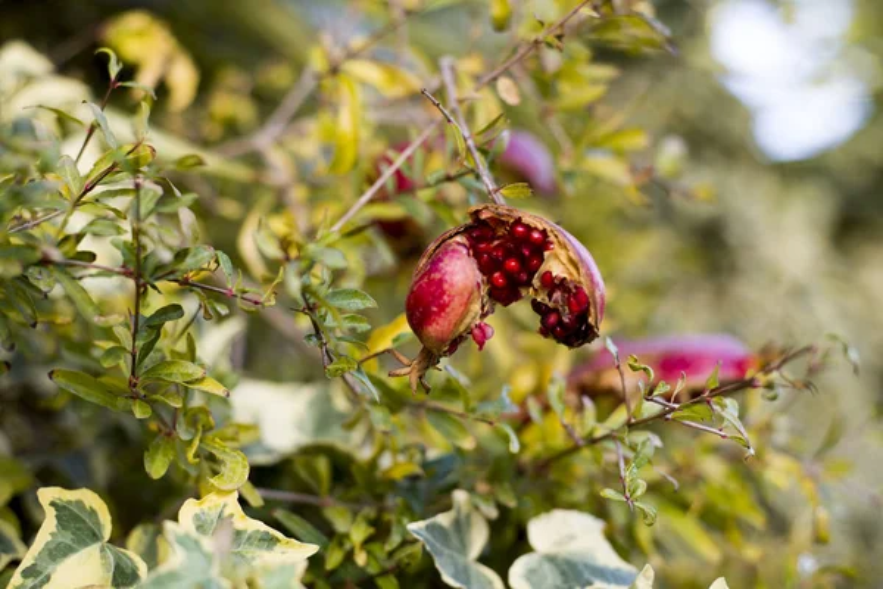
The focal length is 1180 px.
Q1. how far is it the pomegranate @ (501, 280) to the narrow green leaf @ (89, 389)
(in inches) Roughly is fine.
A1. About 7 inches.

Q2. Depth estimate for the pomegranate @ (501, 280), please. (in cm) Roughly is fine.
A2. Somewhere near 49 centimeters.

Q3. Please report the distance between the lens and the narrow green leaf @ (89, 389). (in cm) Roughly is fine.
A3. Approximately 50 centimeters.

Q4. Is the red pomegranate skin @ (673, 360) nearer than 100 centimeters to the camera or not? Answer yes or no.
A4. Yes

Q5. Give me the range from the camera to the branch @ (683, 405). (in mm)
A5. It's roughly 498 millimeters from the lens.

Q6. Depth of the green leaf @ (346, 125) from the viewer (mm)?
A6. About 670 millimeters from the camera.

